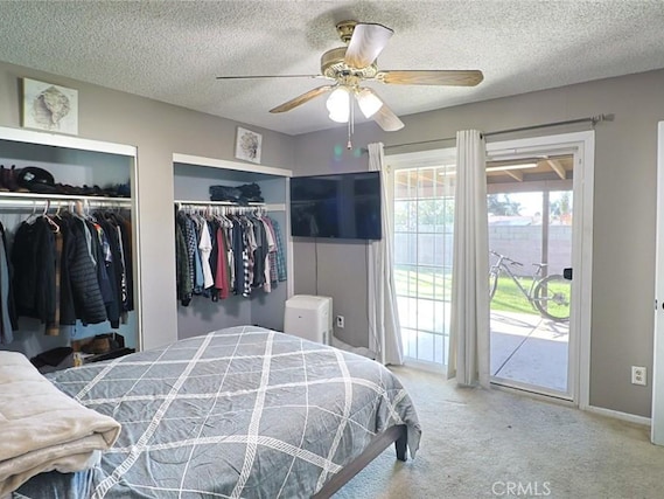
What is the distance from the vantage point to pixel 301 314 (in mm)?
3977

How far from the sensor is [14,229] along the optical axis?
2877 millimetres

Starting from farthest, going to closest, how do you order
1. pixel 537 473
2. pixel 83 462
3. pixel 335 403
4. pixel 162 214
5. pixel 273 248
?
pixel 273 248, pixel 162 214, pixel 537 473, pixel 335 403, pixel 83 462

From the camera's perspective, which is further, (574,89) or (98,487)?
(574,89)

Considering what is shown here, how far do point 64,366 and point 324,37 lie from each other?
299 centimetres

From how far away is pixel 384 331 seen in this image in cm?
379

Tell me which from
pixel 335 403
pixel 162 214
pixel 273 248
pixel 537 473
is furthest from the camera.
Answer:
pixel 273 248

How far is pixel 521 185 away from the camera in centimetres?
328

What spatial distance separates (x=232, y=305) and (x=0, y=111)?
2.85m

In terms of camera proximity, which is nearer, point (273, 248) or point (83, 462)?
point (83, 462)

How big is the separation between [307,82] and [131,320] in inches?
97.7

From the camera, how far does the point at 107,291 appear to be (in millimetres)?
2894

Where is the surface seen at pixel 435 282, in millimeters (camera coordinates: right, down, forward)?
(962, 303, 3675)

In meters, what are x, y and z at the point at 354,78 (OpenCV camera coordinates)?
(0.11, -0.88, 2.03)

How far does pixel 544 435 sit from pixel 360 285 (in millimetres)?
1996

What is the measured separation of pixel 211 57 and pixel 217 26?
15.4 inches

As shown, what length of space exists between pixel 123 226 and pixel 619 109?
146 inches

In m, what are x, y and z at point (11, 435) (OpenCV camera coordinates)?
(-0.85, 0.49, 1.04)

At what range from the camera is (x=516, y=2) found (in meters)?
1.79

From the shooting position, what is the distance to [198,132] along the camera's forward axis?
3401mm

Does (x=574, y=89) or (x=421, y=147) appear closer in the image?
(x=574, y=89)

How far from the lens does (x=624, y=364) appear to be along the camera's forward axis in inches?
109

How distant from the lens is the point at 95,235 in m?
2.87
